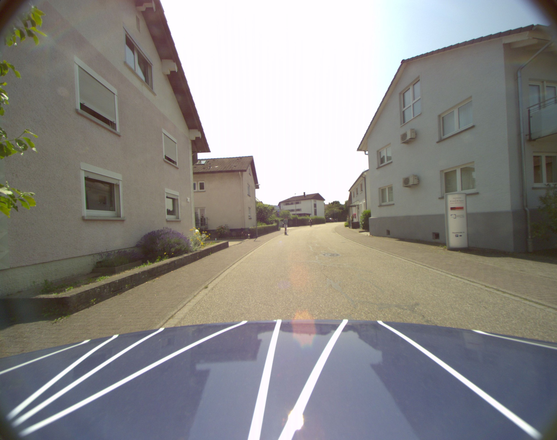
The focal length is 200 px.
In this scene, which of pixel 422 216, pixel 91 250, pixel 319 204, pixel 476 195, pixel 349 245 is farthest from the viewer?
pixel 319 204

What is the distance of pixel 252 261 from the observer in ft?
26.9

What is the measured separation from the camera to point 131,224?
6540mm

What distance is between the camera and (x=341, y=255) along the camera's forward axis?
9378mm

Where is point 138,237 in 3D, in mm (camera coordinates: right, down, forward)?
(-4922, 541, 6839)

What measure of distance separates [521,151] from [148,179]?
1373cm

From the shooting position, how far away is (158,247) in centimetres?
653

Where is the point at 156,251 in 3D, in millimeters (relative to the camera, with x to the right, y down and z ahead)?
(-4050, 978, 6457)

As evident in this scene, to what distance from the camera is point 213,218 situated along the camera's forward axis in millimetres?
20269

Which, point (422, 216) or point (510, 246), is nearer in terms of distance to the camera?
point (510, 246)

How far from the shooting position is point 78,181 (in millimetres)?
4800

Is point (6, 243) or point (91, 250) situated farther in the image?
point (91, 250)

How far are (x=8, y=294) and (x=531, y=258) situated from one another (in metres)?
14.0

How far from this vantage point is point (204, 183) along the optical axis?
66.3 feet

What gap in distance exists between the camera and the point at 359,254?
9418mm

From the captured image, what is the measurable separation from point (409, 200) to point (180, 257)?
12278mm

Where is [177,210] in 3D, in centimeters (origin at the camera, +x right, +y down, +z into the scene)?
(-508, -58, 972)

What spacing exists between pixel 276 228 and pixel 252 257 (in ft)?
60.4

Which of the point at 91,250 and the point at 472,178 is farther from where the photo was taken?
the point at 472,178

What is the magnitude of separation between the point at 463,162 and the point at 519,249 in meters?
3.87

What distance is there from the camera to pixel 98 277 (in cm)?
495

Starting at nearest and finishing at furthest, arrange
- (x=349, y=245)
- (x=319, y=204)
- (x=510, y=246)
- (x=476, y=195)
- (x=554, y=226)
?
(x=554, y=226) < (x=510, y=246) < (x=476, y=195) < (x=349, y=245) < (x=319, y=204)

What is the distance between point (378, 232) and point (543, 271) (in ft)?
29.2
